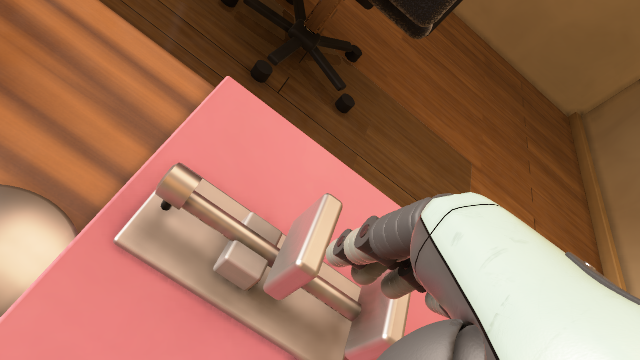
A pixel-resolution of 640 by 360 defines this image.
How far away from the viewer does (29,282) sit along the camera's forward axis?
0.879 ft

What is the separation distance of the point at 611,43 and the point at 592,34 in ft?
0.518

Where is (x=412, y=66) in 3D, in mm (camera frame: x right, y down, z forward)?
(532, -653, 2533)

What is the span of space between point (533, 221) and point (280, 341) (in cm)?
236.6

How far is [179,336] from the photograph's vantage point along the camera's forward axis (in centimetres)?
29.8

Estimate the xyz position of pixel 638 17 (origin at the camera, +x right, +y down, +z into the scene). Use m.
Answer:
(2.265, -1.155, 3.130)

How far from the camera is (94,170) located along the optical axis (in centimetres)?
33.5

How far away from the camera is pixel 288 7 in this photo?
6.886 ft

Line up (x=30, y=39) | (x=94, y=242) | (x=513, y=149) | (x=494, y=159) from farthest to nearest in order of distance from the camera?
(x=513, y=149)
(x=494, y=159)
(x=30, y=39)
(x=94, y=242)

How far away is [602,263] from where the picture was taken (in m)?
2.566

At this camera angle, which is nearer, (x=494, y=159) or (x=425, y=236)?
(x=425, y=236)

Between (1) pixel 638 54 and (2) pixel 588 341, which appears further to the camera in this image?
(1) pixel 638 54

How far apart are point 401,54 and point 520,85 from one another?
4.750 ft

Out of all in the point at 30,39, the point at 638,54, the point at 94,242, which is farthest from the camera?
the point at 638,54

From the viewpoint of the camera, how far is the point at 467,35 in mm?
3369

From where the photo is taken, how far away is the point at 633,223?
8.675 feet

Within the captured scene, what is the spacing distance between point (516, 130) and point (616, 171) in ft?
2.540

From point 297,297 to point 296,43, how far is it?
1.611m

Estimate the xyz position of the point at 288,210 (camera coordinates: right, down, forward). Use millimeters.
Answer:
(-29, 29, 411)

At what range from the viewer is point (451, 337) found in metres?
0.093

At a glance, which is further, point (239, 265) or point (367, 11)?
point (367, 11)

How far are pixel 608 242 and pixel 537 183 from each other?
53.4 cm

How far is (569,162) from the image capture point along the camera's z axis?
3181 millimetres
